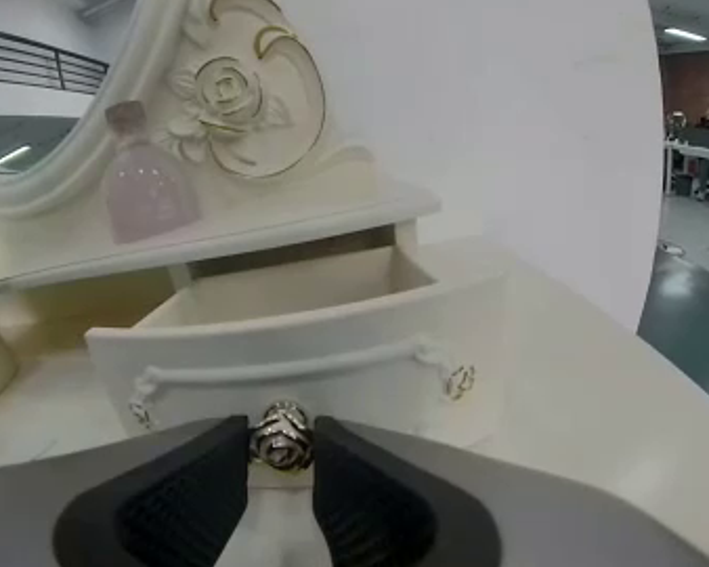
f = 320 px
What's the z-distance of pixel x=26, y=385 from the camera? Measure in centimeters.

around 17.6 cm

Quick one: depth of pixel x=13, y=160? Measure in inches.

around 8.8 in

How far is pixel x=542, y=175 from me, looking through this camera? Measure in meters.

around 0.325 m

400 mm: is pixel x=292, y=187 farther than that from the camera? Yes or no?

no

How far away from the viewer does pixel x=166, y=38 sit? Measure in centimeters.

around 19.8 cm

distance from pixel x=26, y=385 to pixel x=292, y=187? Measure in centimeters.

around 30.1 cm

